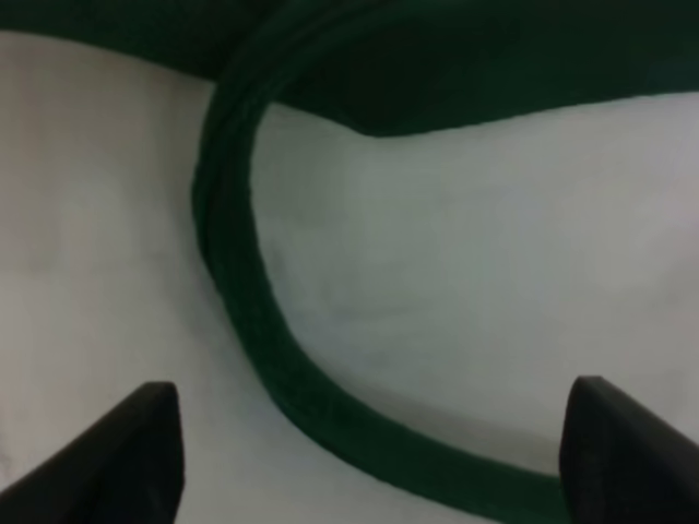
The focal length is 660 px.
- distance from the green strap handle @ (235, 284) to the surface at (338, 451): 6 cm
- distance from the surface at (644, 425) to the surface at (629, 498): 1 cm
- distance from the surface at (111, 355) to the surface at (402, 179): 9 cm
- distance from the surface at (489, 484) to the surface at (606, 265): 7 cm
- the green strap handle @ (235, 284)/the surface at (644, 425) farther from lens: the green strap handle @ (235, 284)
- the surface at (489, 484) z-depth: 19 cm
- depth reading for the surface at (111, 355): 18 cm
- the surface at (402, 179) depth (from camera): 17 cm
